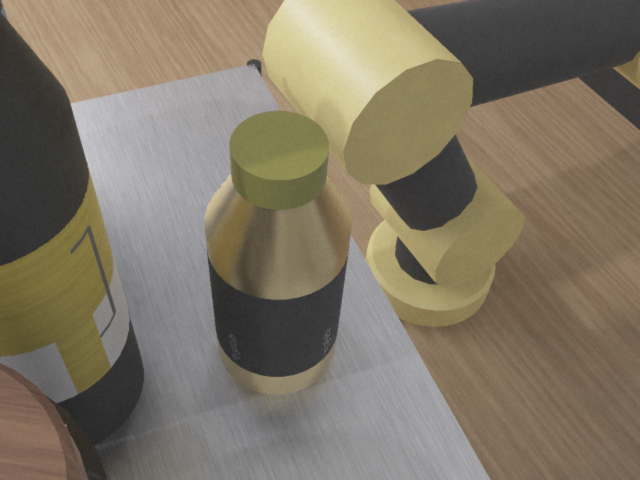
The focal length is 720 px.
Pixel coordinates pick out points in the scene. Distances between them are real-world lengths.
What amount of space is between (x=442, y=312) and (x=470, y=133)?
27.4 centimetres

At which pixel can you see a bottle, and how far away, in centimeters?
[277, 254], 22.6 centimeters

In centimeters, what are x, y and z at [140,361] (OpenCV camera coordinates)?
(-7.1, 4.8, 28.6)

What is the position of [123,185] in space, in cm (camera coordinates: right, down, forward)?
(-9.7, -2.7, 35.8)

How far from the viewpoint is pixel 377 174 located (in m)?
0.442

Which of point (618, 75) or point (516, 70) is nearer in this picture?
point (516, 70)

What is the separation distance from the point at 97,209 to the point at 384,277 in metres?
0.460

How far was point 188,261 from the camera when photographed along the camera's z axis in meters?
0.331

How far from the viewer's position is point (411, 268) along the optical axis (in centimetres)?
64.9

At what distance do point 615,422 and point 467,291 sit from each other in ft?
0.541

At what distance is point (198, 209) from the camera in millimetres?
350

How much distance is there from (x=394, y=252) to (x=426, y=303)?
0.061 m

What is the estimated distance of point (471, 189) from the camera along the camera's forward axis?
22.32 inches

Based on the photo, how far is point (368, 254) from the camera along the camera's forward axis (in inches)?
26.56

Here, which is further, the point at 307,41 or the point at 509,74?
the point at 509,74

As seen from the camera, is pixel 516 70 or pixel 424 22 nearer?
pixel 424 22

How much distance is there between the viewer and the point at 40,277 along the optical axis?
195 millimetres

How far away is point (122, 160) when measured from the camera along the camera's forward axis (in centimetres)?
36.8
